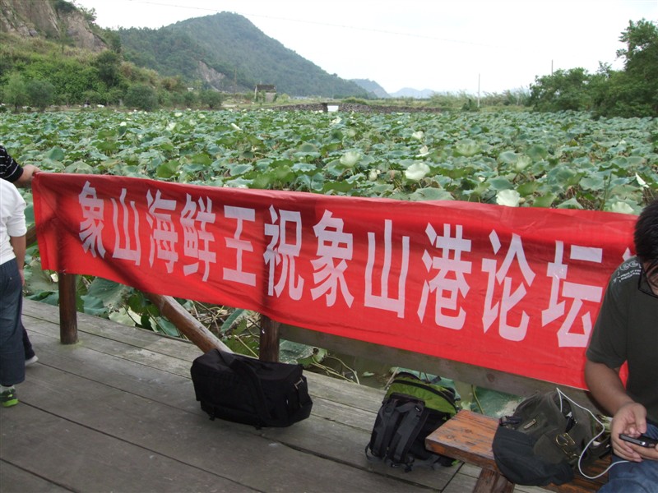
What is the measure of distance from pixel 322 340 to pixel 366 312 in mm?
291

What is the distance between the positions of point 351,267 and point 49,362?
161 centimetres

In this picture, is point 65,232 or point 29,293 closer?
point 65,232

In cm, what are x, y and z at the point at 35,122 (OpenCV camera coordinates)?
(-837, -356, 1667)

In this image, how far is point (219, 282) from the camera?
244cm

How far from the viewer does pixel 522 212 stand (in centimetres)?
177

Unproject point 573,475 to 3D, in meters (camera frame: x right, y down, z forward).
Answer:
(0.61, 0.57, 1.46)

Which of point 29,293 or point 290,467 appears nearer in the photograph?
point 290,467

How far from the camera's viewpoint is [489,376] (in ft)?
6.45

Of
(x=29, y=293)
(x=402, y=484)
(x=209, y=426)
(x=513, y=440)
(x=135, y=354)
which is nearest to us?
(x=513, y=440)

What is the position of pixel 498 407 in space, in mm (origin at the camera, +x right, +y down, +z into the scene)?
(691, 657, 2375)

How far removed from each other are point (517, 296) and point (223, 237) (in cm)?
118

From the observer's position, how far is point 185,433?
2168 millimetres

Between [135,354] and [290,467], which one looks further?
[135,354]

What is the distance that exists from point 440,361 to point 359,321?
32 cm

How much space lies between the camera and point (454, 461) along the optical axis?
6.43 feet

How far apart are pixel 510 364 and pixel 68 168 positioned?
668 centimetres

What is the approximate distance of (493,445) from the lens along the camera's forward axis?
1.44 meters

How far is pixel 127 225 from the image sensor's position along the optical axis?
2662 mm

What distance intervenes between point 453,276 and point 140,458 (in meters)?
1.23

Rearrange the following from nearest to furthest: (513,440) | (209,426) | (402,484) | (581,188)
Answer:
(513,440)
(402,484)
(209,426)
(581,188)

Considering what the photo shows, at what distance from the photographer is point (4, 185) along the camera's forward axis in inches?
87.0

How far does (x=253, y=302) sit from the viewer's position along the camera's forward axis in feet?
7.72
